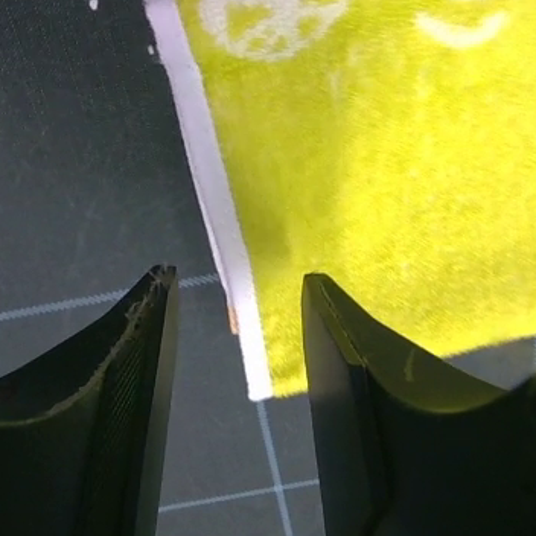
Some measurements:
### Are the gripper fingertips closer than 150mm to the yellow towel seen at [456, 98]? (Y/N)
Y

